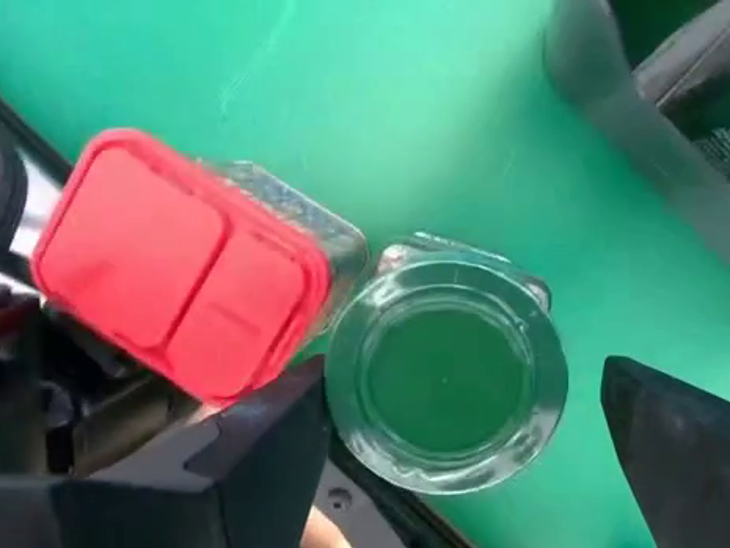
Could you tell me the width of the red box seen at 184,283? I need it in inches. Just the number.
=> 2.6
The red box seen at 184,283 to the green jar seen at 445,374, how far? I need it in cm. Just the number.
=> 6.5
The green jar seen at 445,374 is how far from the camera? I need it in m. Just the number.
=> 0.099
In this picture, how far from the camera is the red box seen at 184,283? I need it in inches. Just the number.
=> 4.7
